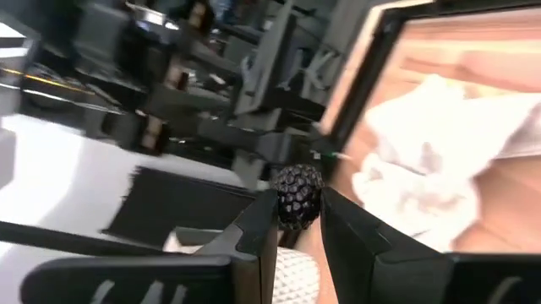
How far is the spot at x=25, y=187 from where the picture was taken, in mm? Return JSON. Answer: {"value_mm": 3059}
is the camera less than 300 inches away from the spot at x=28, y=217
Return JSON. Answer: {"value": true}
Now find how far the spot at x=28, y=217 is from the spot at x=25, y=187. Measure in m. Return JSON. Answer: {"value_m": 0.351}
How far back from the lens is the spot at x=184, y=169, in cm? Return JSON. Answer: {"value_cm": 362.5}
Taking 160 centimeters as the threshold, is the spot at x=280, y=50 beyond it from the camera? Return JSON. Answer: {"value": false}
